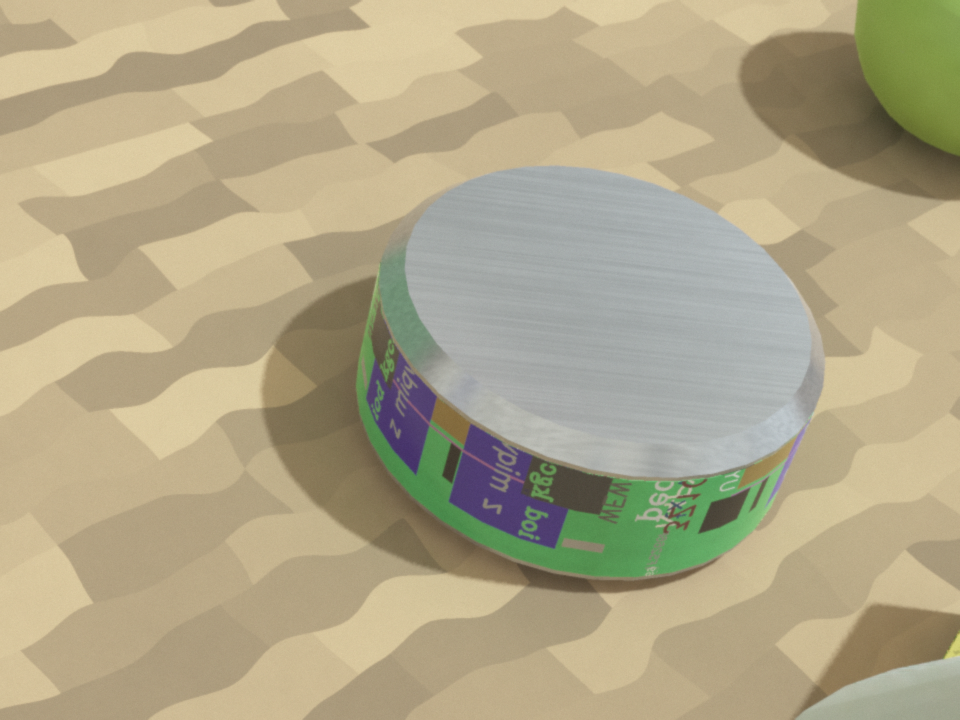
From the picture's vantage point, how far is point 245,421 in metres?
0.338

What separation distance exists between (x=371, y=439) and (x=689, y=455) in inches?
2.43

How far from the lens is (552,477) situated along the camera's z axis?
0.305 meters

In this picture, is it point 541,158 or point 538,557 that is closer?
point 538,557

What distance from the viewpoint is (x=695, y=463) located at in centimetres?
30.7

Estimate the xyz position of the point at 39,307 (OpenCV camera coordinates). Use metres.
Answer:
(-0.085, -0.010, 0.349)

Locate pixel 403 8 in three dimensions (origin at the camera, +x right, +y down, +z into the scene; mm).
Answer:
(-19, -89, 456)

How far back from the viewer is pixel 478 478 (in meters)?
0.312

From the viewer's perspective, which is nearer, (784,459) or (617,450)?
(617,450)

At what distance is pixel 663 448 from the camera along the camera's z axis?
30.5 centimetres

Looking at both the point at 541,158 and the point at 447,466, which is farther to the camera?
the point at 541,158

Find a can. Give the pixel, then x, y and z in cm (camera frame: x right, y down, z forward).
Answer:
(586,371), at (1.9, 0.2, 31.4)

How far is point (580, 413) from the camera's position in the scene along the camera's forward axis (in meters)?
0.306

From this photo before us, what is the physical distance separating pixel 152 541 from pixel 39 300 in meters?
0.065

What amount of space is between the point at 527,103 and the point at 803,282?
0.082 m

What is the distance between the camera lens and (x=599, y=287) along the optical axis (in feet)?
1.091

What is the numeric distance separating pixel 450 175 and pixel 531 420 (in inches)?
4.64

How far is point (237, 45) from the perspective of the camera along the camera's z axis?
42.9 centimetres
